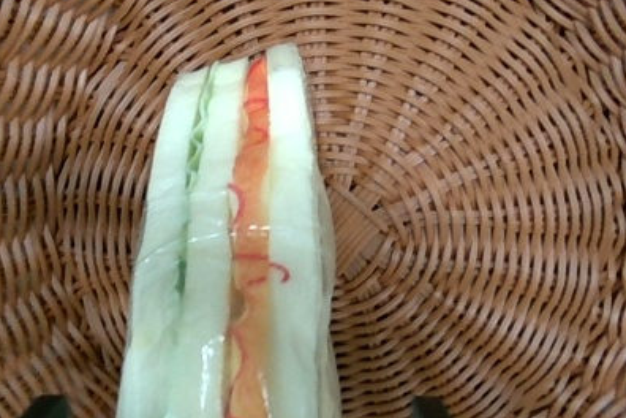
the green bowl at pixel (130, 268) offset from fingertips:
not visible
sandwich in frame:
yes
